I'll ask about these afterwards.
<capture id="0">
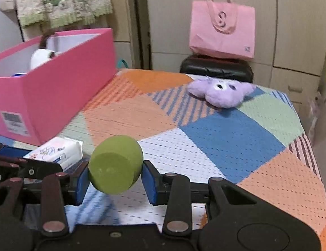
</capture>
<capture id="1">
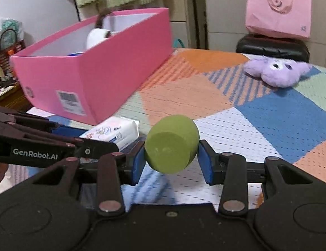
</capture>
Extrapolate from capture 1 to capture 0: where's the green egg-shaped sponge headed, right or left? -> Left.
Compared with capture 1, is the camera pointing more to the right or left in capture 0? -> Right.
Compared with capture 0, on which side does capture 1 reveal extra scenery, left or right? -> Left.
